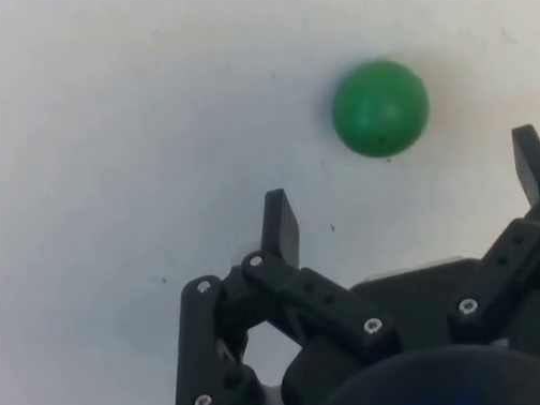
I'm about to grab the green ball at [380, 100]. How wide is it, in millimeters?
41
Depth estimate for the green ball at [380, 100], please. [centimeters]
28
